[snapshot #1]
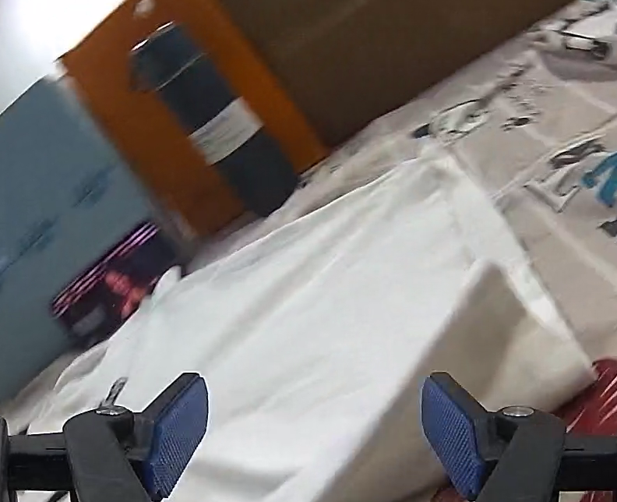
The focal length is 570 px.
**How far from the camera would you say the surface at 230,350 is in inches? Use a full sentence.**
The surface at 230,350 appears at a camera distance of 14.1 inches.

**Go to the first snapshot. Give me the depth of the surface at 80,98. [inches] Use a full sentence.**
The camera depth at the surface at 80,98 is 25.1 inches.

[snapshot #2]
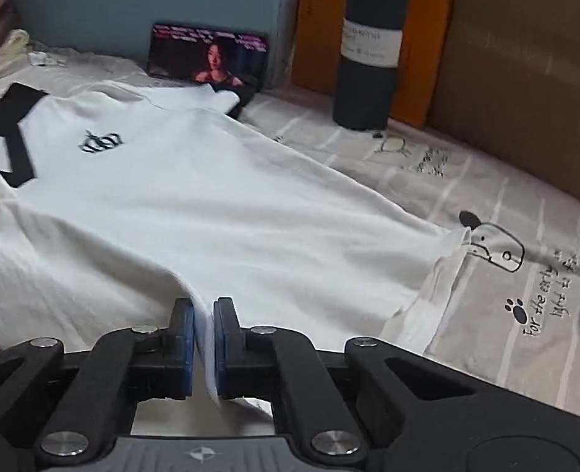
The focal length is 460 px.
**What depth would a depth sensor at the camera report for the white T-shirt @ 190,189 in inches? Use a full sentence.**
The distance between the lens and the white T-shirt @ 190,189 is 12.7 inches.

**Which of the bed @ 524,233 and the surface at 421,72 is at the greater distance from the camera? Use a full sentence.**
Of the bed @ 524,233 and the surface at 421,72, the more distant from the viewpoint is the surface at 421,72.

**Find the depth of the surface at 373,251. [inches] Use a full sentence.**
The distance between the camera and the surface at 373,251 comes out to 11.5 inches.

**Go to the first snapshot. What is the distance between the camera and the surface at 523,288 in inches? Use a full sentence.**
In camera coordinates, the surface at 523,288 has a depth of 9.0 inches.

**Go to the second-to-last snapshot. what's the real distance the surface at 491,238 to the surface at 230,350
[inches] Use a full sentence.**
From the surface at 491,238 to the surface at 230,350 it is 6.9 inches.

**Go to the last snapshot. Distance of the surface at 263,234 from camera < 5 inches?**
no

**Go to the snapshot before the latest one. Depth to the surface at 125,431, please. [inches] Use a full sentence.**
The surface at 125,431 is at a depth of 3.6 inches.

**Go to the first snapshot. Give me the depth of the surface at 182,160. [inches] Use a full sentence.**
The camera depth at the surface at 182,160 is 26.1 inches.

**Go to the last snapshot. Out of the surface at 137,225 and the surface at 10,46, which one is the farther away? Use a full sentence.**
Looking at the surface at 137,225 and the surface at 10,46, the one further back is the surface at 10,46.

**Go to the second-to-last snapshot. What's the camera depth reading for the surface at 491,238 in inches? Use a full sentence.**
From the lens, the surface at 491,238 is about 10.7 inches away.

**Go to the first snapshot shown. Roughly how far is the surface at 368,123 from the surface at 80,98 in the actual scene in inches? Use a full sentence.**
The Euclidean distance from the surface at 368,123 to the surface at 80,98 measures 13.4 inches.

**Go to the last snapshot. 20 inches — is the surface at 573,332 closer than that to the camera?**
yes

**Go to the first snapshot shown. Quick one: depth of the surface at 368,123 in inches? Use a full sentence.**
The range from the camera to the surface at 368,123 is 25.3 inches.

